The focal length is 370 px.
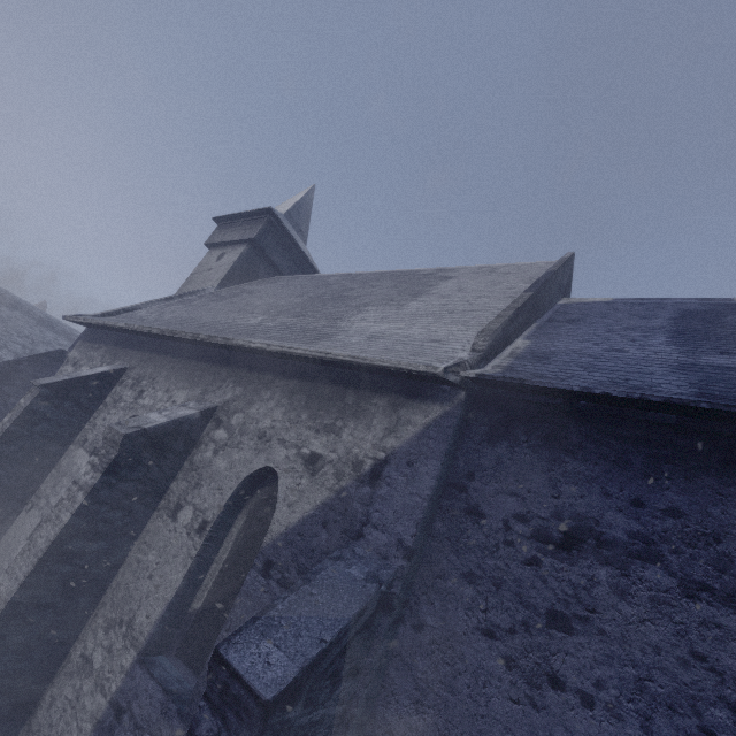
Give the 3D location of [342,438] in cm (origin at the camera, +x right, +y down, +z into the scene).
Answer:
(-35, 96, 502)

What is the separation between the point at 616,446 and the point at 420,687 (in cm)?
305

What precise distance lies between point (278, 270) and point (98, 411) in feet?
34.7

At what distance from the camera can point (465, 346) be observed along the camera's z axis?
5238 mm

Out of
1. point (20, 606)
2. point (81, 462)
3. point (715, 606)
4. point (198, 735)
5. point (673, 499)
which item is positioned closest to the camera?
point (198, 735)

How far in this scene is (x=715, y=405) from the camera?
10.2ft

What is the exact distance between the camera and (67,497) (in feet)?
17.7

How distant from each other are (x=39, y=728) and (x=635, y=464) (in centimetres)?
795

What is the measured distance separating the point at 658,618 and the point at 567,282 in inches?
334

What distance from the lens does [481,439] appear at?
4480 millimetres

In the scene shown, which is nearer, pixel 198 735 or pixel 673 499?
pixel 198 735

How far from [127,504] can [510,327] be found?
6.55m

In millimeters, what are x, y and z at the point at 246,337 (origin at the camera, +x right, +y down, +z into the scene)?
(-2357, -592, 7148)

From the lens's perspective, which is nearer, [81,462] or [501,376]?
[501,376]

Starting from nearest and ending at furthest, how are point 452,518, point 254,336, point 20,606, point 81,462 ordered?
point 452,518 → point 20,606 → point 254,336 → point 81,462

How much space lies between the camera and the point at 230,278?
1586 centimetres

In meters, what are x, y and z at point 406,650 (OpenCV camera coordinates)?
(0.39, 2.84, 3.71)

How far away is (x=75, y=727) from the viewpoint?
4.55m

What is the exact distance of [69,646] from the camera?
17.2 ft

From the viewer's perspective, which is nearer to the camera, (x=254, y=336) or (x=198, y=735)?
(x=198, y=735)

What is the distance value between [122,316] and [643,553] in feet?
47.0

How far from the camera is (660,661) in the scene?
2.89 m

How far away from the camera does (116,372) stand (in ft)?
29.9
